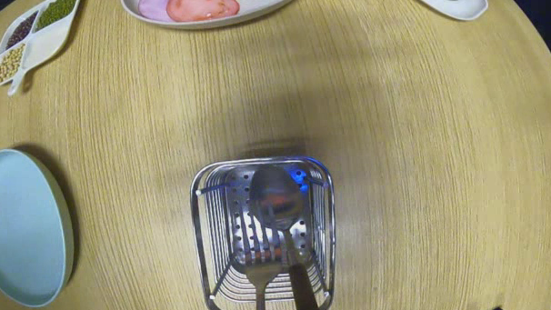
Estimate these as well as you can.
> Let me know the depth of the pale blue plate seen at column 20, row 226.
Approx. 9.8 in.
> How far is the surface at column 370, row 64 from where the picture was taken?
Approx. 10.3 in.
> I want to know how far the surface at column 305, row 90 is from the camera.
Approx. 10.2 in.
> How far away does the surface at column 166, row 294 sit from the point where this was shot?
Approx. 9.7 in.
